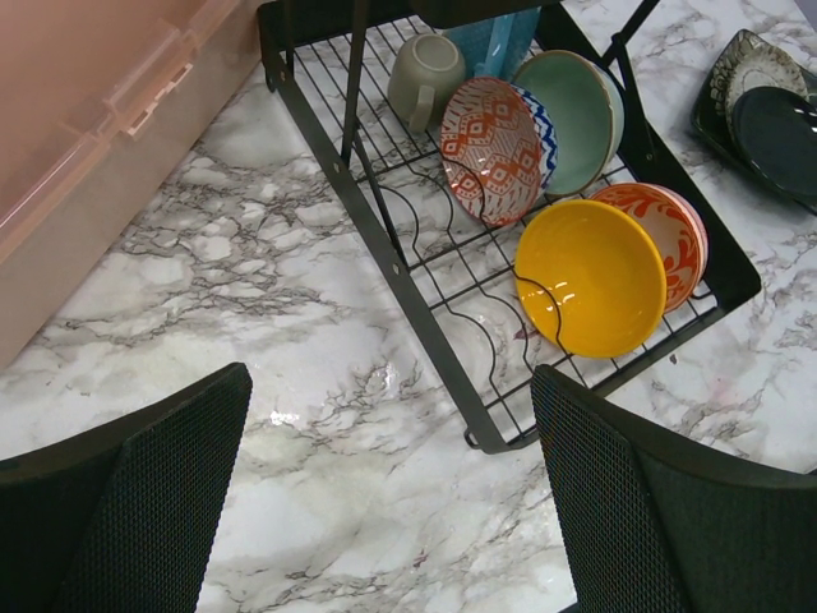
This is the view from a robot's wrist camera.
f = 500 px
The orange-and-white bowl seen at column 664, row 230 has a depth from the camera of 0.375 metres.
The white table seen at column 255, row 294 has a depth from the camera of 0.402 metres.
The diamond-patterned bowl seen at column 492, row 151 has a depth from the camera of 0.441 metres.
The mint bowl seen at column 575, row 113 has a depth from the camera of 0.412 metres.
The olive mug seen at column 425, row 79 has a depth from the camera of 0.412 metres.
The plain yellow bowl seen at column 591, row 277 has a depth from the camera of 0.396 metres.
